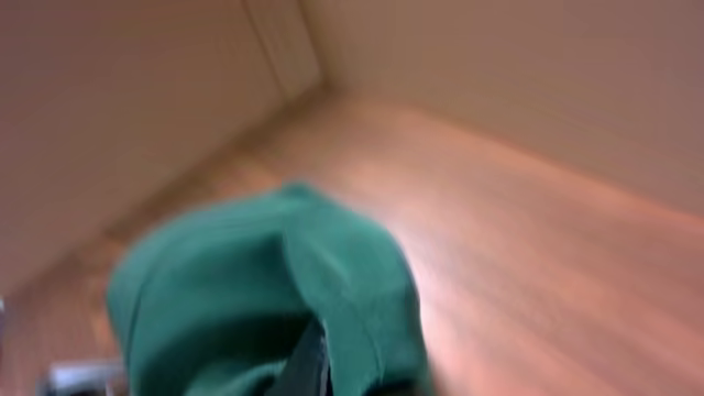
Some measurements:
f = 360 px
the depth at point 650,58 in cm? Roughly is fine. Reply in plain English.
33cm, roughly.

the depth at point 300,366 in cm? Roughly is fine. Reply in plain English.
6cm, roughly.

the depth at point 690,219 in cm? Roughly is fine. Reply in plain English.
41cm, roughly.

